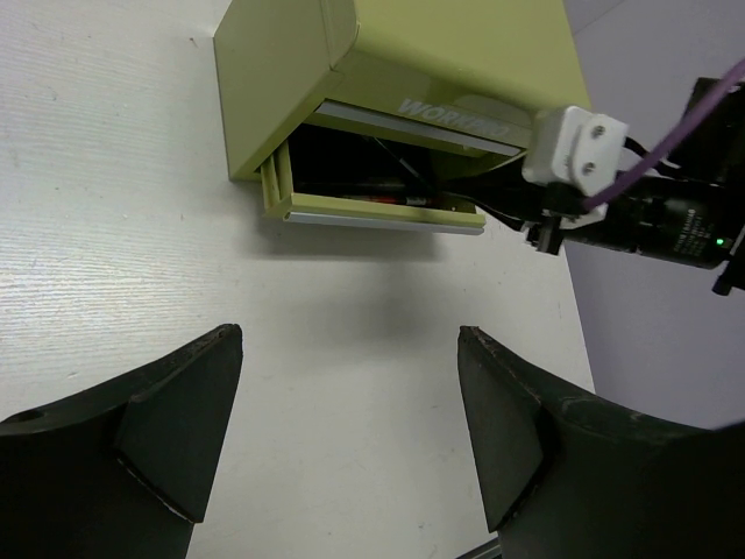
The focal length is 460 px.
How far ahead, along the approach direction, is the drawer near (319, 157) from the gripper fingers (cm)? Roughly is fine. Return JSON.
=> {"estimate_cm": 30}
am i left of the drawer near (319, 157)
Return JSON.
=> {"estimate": false}
